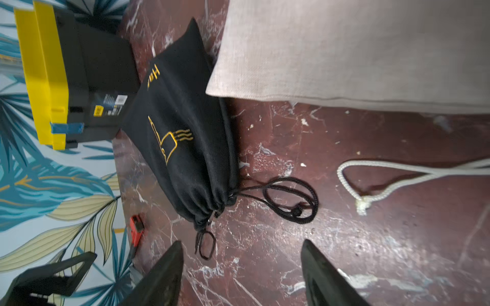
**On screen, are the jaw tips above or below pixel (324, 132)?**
Below

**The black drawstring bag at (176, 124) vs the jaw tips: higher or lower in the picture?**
Higher

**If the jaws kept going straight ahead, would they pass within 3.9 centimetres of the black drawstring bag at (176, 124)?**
No

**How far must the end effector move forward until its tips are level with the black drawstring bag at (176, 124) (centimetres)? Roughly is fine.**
14 centimetres

